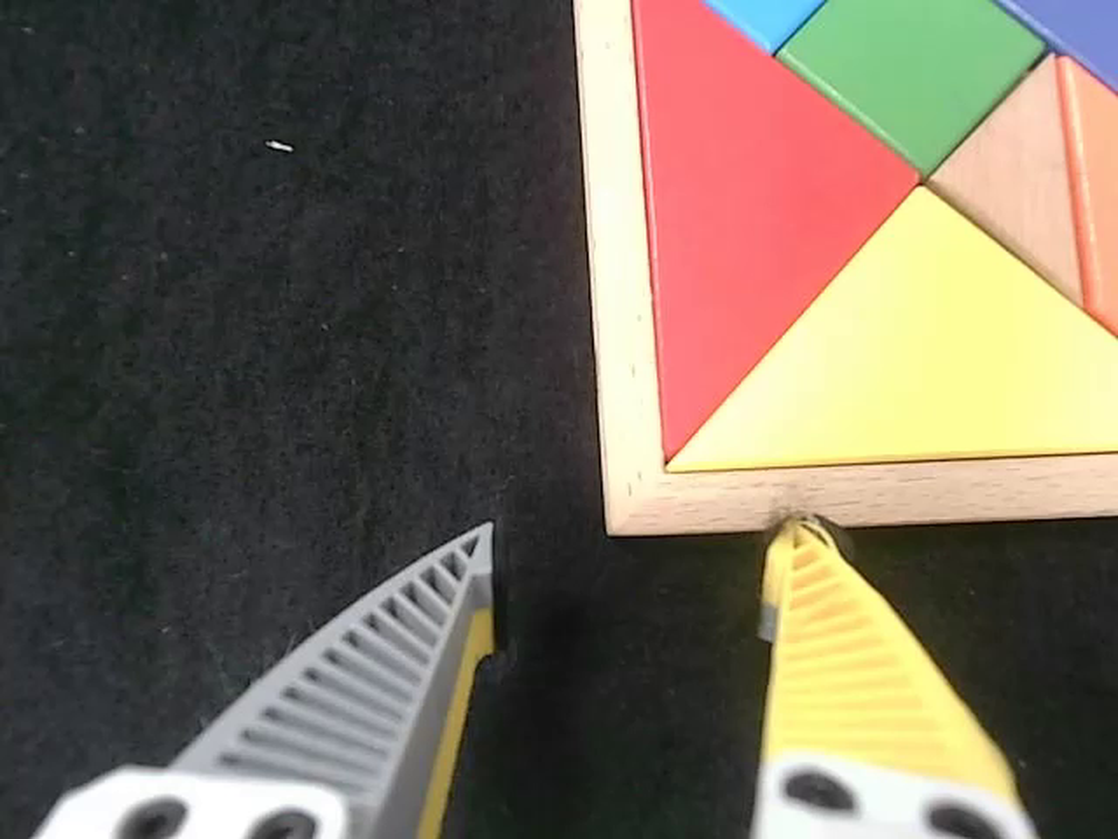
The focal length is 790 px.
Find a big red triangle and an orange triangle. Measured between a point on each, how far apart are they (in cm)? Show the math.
Big red triangle: pixel (752, 229), depth ≈ 13.7 cm
Orange triangle: pixel (1096, 175), depth ≈ 13.9 cm
Offset across the image ≈ 6.1 cm
Depth offset = 13.9 - 13.7 = 0.2 cm
Total distance = sqrt(offset across the image^2 + depth offset^2) = sqrt(6.1^2 + 0.2^2) = 6.1 cm
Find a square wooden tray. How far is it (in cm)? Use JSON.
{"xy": [607, 263], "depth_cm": 13.8}
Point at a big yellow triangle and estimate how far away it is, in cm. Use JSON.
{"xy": [926, 367], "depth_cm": 13.3}
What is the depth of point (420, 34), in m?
0.151
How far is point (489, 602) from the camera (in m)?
0.113
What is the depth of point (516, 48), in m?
0.150
